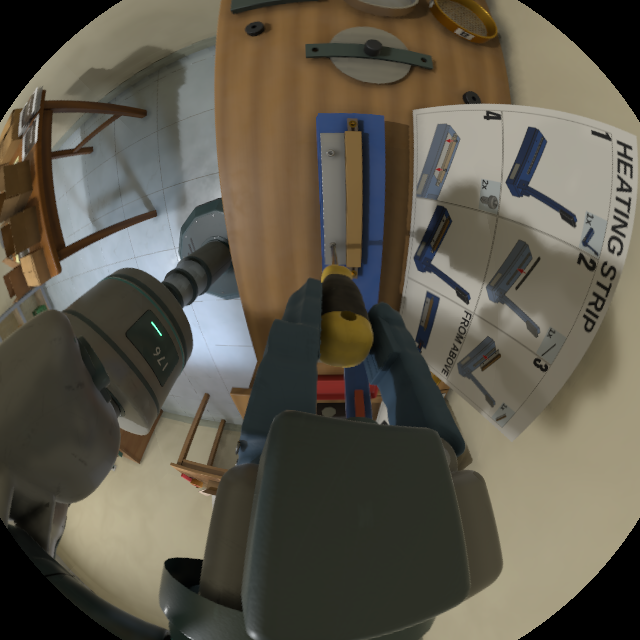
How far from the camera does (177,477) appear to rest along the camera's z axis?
5.212ft

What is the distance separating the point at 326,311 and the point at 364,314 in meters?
0.021

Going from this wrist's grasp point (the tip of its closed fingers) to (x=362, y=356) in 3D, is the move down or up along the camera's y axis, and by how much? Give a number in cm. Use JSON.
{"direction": "down", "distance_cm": 3.1}

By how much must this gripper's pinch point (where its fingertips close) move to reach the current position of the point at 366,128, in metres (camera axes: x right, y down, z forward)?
(0.058, -0.217, 0.049)

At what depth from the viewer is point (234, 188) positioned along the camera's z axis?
293 mm

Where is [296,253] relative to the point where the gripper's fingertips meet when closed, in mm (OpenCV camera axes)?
(-35, -96, 204)

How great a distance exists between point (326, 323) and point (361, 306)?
2.9 cm

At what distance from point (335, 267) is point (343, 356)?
0.300 feet

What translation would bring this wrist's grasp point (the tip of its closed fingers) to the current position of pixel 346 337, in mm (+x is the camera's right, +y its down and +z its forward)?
(15, 20, -41)

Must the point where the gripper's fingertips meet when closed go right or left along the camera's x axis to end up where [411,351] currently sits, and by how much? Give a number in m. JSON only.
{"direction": "right", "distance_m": 0.050}

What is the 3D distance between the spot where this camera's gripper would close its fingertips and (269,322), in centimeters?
29.9

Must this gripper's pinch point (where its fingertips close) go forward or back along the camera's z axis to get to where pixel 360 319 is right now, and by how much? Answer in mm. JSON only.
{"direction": "back", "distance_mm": 33}

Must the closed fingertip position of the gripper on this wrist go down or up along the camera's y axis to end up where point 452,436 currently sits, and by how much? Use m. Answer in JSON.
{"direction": "down", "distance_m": 0.059}

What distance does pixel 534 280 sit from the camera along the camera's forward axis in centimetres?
16.9

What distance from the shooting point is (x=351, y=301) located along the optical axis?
13.0 cm

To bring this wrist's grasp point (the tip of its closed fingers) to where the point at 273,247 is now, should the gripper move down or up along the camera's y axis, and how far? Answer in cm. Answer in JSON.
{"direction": "up", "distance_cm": 10.5}

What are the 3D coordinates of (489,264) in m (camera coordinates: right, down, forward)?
(0.209, -0.068, 0.219)

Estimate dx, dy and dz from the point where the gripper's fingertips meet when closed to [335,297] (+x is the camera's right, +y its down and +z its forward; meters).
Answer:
(0.012, -0.001, -0.018)

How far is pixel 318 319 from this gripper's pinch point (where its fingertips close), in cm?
4.7

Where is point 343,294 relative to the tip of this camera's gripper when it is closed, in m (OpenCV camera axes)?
(0.017, -0.004, -0.014)
